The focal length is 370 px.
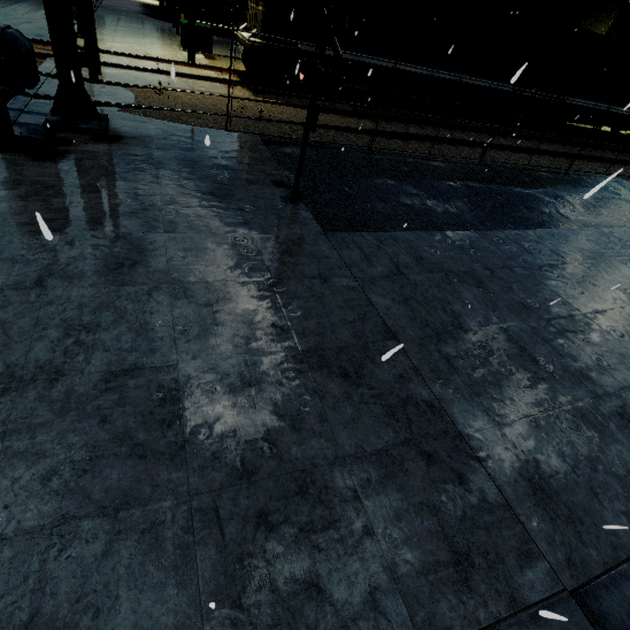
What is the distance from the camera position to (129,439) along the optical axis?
9.26 ft

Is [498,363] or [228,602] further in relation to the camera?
[498,363]

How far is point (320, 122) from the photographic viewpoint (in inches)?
447

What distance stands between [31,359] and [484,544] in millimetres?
4028

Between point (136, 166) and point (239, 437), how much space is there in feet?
18.6

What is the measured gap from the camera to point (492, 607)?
102 inches

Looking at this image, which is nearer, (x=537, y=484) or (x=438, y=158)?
(x=537, y=484)

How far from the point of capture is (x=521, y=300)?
5790 millimetres

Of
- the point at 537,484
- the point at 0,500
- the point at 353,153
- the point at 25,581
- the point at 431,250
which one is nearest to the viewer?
the point at 25,581

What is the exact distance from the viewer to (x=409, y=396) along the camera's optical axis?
3.83 m

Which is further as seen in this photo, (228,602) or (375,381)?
(375,381)

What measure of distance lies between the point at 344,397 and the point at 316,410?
13.5 inches

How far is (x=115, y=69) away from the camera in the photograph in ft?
37.2

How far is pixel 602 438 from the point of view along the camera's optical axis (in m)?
4.00

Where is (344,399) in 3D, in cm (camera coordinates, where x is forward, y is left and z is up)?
(361, -28, -81)

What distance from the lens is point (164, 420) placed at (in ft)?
9.88

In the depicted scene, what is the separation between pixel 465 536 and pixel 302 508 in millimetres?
1266

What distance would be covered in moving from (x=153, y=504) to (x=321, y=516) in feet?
3.95

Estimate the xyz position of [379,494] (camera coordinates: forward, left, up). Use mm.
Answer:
(2981, -509, -1426)

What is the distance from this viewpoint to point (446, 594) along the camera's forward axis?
101 inches

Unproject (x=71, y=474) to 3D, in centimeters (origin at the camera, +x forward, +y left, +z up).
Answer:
(255, 173, -113)

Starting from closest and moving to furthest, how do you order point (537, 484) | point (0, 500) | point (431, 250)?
point (0, 500)
point (537, 484)
point (431, 250)

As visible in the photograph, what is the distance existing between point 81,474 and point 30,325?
1693mm
